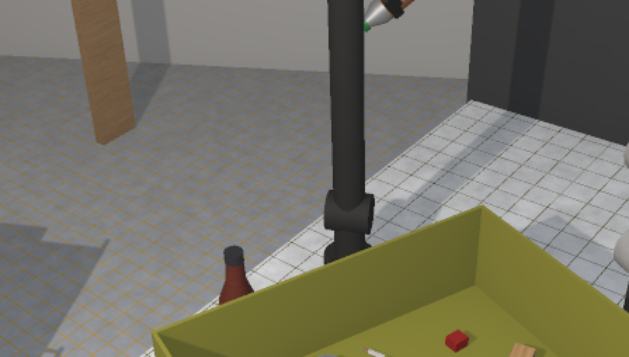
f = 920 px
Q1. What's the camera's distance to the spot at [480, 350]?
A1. around 1.53m

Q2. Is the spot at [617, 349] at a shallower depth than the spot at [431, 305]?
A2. yes

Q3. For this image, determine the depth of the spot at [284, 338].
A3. around 1.47m

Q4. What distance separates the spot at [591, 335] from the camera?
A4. around 1.42m

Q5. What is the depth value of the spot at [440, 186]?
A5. around 1.93m

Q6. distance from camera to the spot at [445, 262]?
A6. around 1.59m

